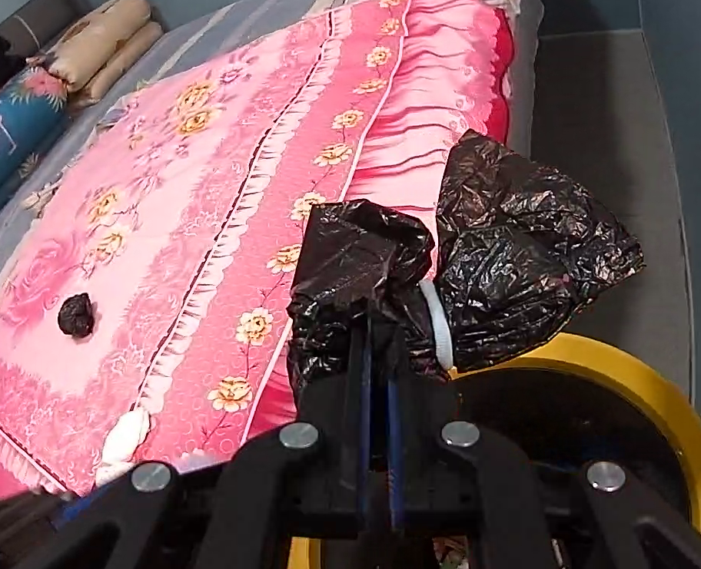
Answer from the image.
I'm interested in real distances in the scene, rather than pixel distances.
1. Please determine how far apart pixel (x=464, y=50) and pixel (x=655, y=141) are.
68.9 cm
2. Report the depth value at pixel (x=183, y=362).
52.8 cm
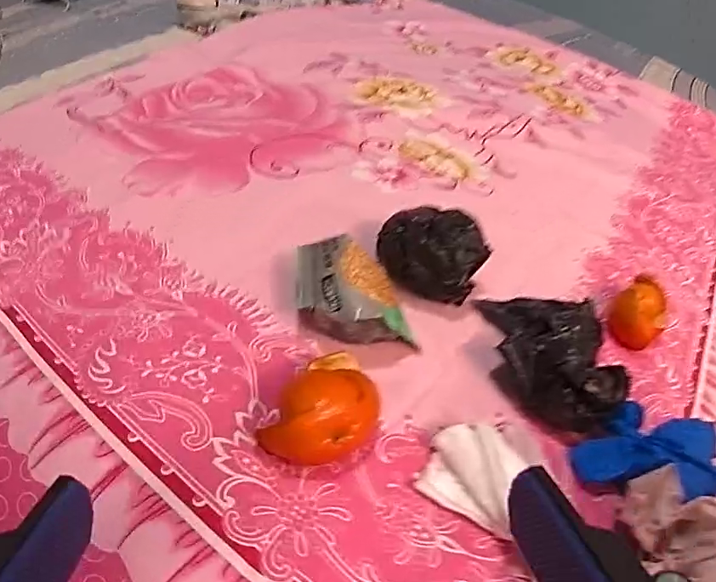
3. Please determine how far apart pixel (x=673, y=558) and pixel (x=533, y=271) are.
25.0 cm
4. Report the depth value at pixel (x=39, y=563).
7.6 cm
